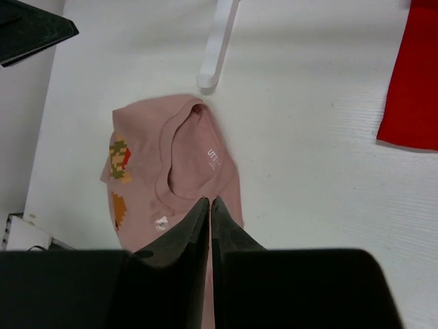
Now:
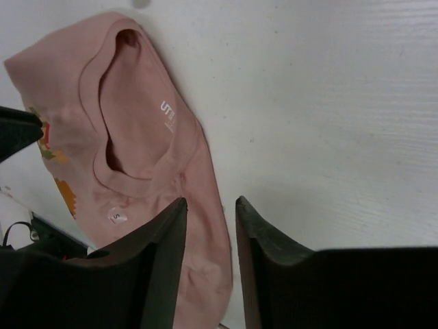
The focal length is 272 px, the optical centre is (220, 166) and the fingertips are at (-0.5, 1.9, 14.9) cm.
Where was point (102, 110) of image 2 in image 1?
[172, 148]
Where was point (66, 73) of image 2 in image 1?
[154, 123]
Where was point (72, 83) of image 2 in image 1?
[157, 129]
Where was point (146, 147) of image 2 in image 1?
[194, 177]
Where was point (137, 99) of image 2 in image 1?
[194, 145]
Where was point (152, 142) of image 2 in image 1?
[198, 174]
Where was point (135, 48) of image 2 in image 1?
[198, 115]
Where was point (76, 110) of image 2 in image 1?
[154, 146]
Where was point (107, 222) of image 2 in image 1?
[153, 227]
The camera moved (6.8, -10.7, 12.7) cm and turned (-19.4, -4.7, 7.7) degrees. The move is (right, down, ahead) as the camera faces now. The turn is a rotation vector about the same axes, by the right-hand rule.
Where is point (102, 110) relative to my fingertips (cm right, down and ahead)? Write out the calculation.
Same point in image 1: (172, 148)
Lens distortion: small
Without the rotation = (172, 148) rotated by (19.4, 4.7, -7.7) degrees = (183, 56)
Shift in x = 183 − 102 = 81 px
Pixels from centre = 183 − 220 = -37 px
Depth = (focal length × move right − pixels from centre × move ahead) / shift = (272 × 6.8 − (-37) × 12.7) / 81 = (1849.6 − (-469.9)) / 81 = 2319.5 / 81 = 28.6 cm
Right of the camera = (x − centre x) × depth / focal length = (102 − 220) × 28.6 / 272 = -12.4 cm
Down from the camera = (y − centre y) × depth / focal length = (110 − 166) × 28.6 / 272 = -5.9 cm
From the fingertips = (right, down, depth) − fingertips = (-12.4, -5.9, 28.6) − (-0.5, 1.9, 14.9) = (-11.9, -7.8, 13.7) cm
Would closing now pinch that exact spot? no
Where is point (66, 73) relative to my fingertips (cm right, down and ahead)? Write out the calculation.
Same point in image 1: (154, 123)
Lens distortion: small
Without the rotation = (154, 123) rotated by (19.4, 4.7, -7.7) degrees = (159, 30)
Shift in x = 159 − 66 = 93 px
Pixels from centre = 159 − 220 = -61 px
Depth = (focal length × move right − pixels from centre × move ahead) / shift = (272 × 6.8 − (-61) × 12.7) / 93 = (1849.6 − (-774.7)) / 93 = 2624.3 / 93 = 28.2 cm
Right of the camera ≈ -16.2 cm
Down from the camera ≈ -9.8 cm
From the fingertips = (right, down, depth) − fingertips = (-16.2, -9.8, 28.2) − (-0.5, 1.9, 14.9) = (-15.7, -11.7, 13.3) cm
Would closing now pinch that exact spot? no
